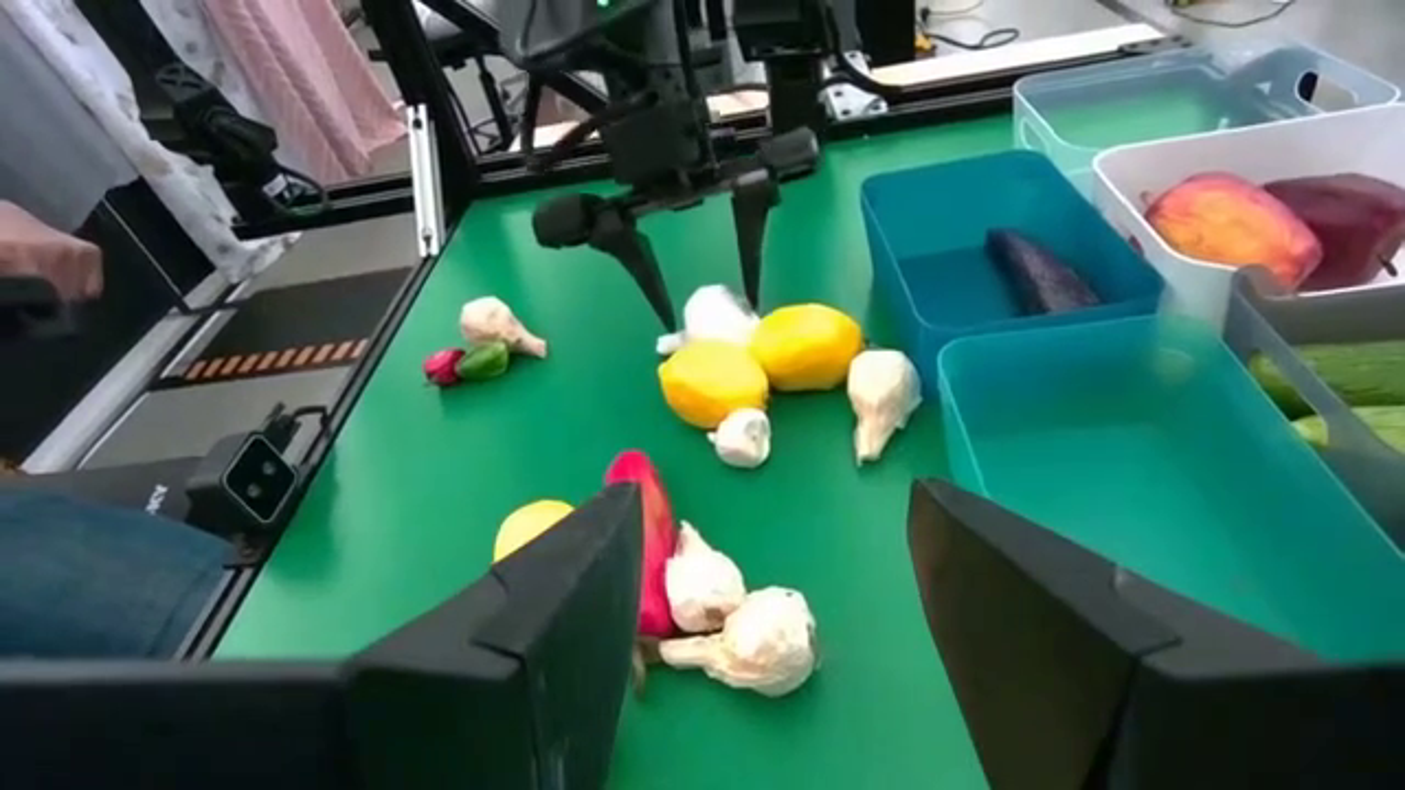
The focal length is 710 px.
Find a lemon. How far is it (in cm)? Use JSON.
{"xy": [714, 385], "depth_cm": 40.9}
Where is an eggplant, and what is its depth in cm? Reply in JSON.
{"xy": [1046, 284], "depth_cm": 43.2}
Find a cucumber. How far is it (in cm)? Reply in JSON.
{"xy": [1357, 369], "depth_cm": 33.0}
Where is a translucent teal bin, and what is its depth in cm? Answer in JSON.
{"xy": [1120, 435], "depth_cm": 37.3}
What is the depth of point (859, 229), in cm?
58.6
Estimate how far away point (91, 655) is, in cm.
57.3
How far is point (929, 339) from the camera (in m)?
0.38
